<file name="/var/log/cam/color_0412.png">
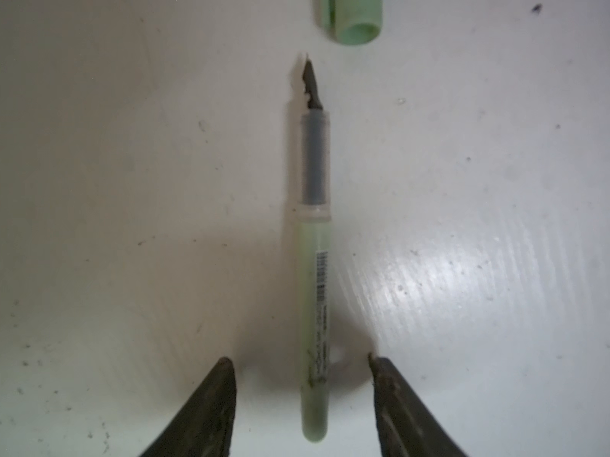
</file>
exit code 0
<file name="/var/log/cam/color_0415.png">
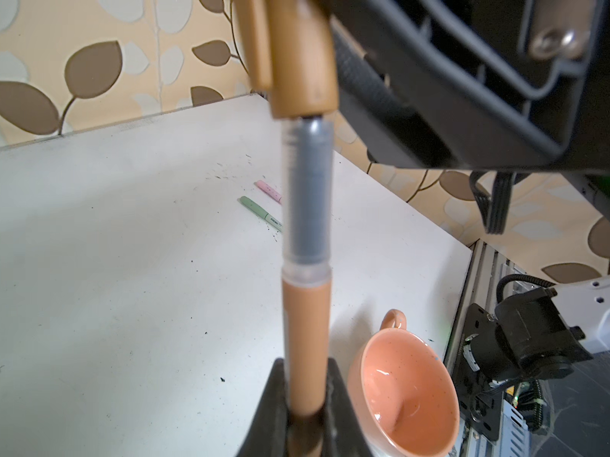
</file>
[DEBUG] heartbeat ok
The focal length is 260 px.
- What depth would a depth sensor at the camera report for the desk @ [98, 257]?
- Its depth is about 33.8 cm.
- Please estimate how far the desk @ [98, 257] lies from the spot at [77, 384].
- The distance is about 14.4 cm.
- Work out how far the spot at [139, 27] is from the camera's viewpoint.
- Estimated at 47.1 cm.
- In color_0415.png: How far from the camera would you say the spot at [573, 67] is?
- 5.6 cm, roughly.
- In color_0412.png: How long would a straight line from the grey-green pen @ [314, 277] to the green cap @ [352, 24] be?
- Around 7.0 cm.
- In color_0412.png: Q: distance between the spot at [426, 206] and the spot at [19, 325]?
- About 15.6 cm.
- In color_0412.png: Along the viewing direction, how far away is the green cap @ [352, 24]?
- Looks like 7.0 cm.
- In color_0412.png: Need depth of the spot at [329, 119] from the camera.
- 8.1 cm, roughly.
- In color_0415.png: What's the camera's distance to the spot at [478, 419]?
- Roughly 33.8 cm.
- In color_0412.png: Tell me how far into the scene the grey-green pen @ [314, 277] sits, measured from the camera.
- Depth: 8.5 cm.
